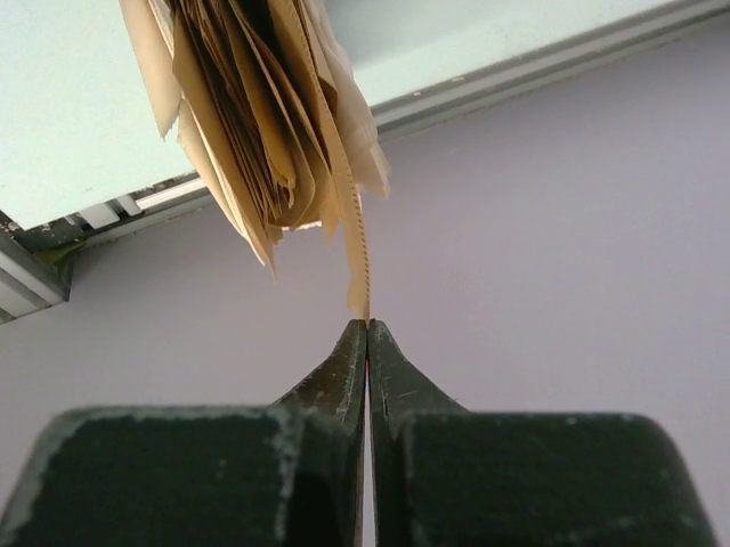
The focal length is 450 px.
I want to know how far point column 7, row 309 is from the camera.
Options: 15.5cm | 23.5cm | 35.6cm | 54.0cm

35.6cm

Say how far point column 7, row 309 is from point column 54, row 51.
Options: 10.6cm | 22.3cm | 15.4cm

22.3cm

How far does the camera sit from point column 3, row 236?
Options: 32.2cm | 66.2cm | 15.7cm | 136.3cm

32.2cm

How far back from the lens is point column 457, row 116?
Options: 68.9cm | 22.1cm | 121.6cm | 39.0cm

39.0cm

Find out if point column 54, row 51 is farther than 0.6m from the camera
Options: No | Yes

No

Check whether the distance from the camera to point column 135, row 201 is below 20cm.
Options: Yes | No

No

